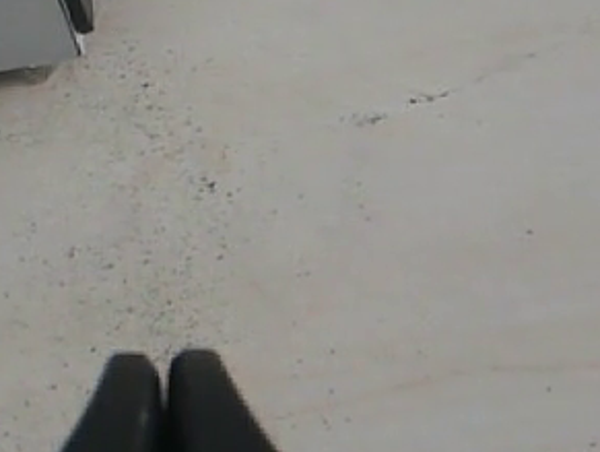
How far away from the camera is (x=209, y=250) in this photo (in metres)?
0.242

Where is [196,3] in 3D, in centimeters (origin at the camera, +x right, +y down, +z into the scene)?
(-2.9, -6.3, 28.4)

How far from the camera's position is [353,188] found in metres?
0.248

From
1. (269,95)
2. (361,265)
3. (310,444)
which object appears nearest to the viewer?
(310,444)

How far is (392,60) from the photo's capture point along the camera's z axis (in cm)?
26.7

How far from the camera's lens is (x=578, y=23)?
268 mm

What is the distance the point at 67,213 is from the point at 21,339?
3.5 centimetres

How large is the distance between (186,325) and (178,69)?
0.076 m

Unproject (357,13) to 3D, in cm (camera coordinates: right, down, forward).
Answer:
(1.6, -5.8, 27.7)

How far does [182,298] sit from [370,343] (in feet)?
0.144

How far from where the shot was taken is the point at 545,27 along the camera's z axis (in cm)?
26.9

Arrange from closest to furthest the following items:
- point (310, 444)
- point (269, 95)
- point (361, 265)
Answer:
point (310, 444) < point (361, 265) < point (269, 95)

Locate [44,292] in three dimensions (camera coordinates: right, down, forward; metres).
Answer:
(-0.061, 0.016, 0.240)

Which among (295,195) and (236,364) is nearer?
(236,364)

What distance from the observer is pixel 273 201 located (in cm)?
24.8

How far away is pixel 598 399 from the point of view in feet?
0.716

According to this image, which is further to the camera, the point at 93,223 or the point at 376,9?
the point at 376,9

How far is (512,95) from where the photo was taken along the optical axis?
25.9cm

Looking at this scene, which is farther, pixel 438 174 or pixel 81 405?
pixel 438 174

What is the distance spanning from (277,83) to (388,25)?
34 millimetres

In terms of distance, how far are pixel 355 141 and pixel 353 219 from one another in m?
0.023

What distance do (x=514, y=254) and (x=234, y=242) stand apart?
0.207 ft

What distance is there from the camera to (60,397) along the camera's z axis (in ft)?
0.740
